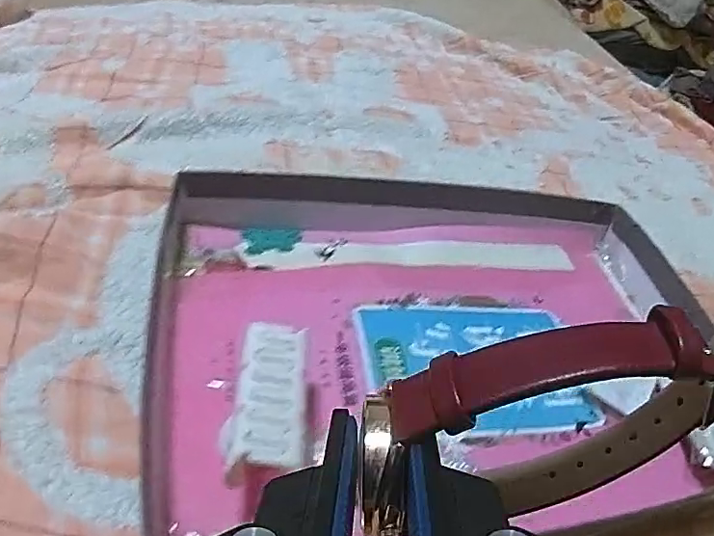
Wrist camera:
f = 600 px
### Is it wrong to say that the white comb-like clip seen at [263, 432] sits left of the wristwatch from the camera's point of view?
no

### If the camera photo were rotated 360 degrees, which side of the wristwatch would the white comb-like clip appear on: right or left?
left

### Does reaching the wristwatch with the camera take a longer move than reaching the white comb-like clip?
no

